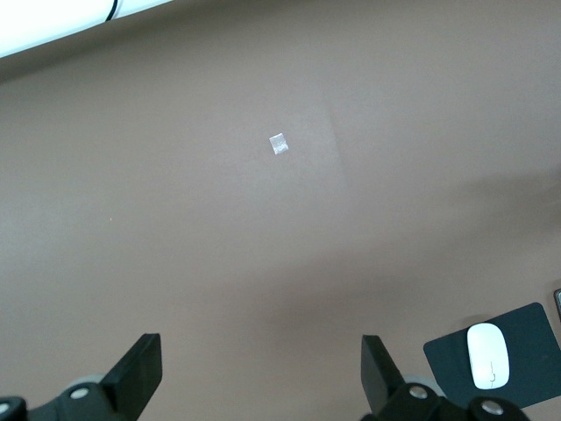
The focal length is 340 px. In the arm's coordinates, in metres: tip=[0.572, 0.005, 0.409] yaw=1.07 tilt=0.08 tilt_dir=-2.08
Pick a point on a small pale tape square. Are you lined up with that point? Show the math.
Small pale tape square: pixel (279, 145)
Where the gripper would land: (298, 229)
Offset right in the image ≈ -0.030 m
Offset up in the image ≈ 0.142 m
Image right, in the arm's axes = (cos(yaw), sin(yaw)) = (cos(1.07), sin(1.07)) = (0.480, 0.877)
Image up, in the arm's axes = (-sin(yaw), cos(yaw)) = (-0.877, 0.480)
Move = offset right × image right + offset up × image up = -0.030 × (0.480, 0.877) + 0.142 × (-0.877, 0.480) = (-0.139, 0.042) m
Target = tip + move = (0.572, 0.005) + (-0.139, 0.042) = (0.433, 0.047) m
Length of the move = √((-0.139)² + 0.042²) = 0.145 m
Lined up (within 0.02 m)? 0.145 ≥ 0.02, so no
